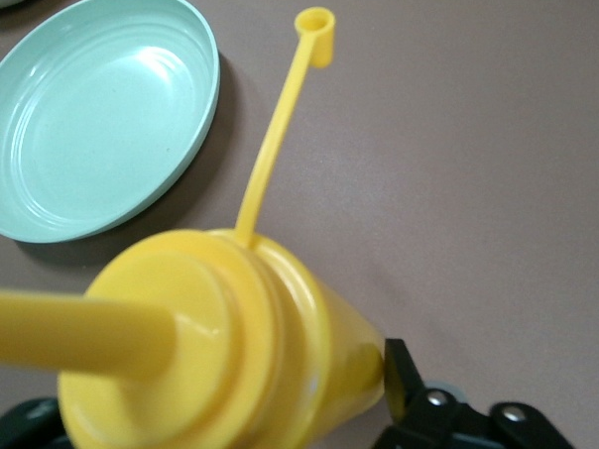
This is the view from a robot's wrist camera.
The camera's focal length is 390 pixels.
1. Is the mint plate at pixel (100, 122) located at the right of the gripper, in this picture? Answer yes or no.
no
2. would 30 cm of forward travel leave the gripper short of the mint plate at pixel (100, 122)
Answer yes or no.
no
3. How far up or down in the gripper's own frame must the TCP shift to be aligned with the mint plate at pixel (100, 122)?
11.2 cm up
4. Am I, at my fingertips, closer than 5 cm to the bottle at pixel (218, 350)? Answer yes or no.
no
